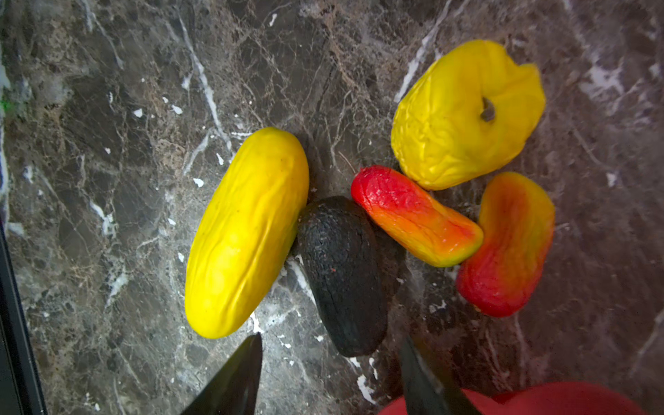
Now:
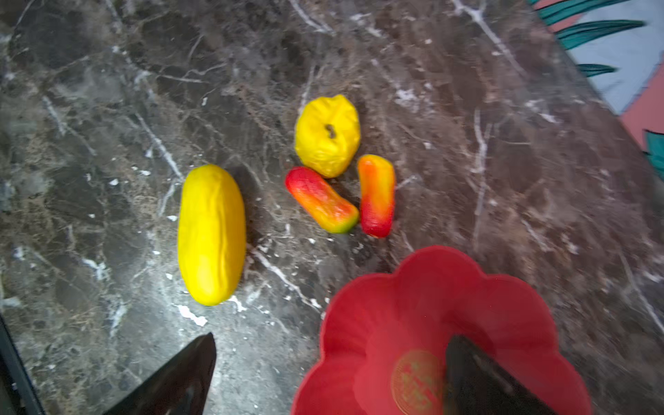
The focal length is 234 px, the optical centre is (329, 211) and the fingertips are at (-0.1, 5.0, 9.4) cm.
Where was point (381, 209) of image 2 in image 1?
[514, 277]
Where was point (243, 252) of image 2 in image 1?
[276, 269]
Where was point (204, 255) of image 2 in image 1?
[220, 274]
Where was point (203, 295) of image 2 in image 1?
[199, 326]
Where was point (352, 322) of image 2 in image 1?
out of view
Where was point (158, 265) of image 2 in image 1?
[171, 239]
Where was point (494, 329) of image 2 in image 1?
out of view
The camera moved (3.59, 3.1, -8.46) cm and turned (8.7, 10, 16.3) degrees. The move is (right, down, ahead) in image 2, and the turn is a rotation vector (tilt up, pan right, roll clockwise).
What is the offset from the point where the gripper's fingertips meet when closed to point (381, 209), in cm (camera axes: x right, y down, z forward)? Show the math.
In image 1: (514, 277)
Lens distortion: small
Without the rotation = (514, 277) rotated by (-8.7, -10, -16.3) degrees = (475, 261)
Shift in x = 475 − 381 = 94 px
Pixels from centre = 475 − 329 = 146 px
Depth = (focal length × move right − pixels from centre × move ahead) ÷ shift = (234 × 3.59 − 146 × (-8.46)) ÷ 94 = (840.06 − (-1235.16)) ÷ 94 = 2075.22 ÷ 94 = 22.1 cm
Right of the camera = (x − centre x) × depth ÷ focal length = (381 − 329) × 22.1 ÷ 234 = 4.9 cm
Down from the camera = (y − centre y) × depth ÷ focal length = (209 − 211) × 22.1 ÷ 234 = -0.2 cm
From the fingertips = (right, down, depth) − fingertips = (4.9, -0.2, 22.1) − (-0.1, 5.0, 9.4) = (5.0, -5.2, 12.7) cm
Would closing now pinch that exact spot? no
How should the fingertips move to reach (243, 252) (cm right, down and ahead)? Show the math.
In image 1: (276, 269)
Lens distortion: small
Without the rotation = (276, 269) rotated by (-8.7, -10, -16.3) degrees = (253, 333)
Shift in y = 333 − 252 = 81 px
Pixels from centre = 333 − 211 = 122 px
Depth = (focal length × move down − pixels from centre × move ahead) ÷ shift = (234 × 3.1 − 122 × (-8.46)) ÷ 81 = (725.4 − (-1032.12)) ÷ 81 = 1757.52 ÷ 81 = 21.7 cm
Right of the camera ≈ -8.1 cm
Down from the camera ≈ 3.5 cm
From the fingertips = (right, down, depth) − fingertips = (-8.1, 3.5, 21.7) − (-0.1, 5.0, 9.4) = (-8.0, -1.5, 12.3) cm
Would closing now pinch that exact spot? no
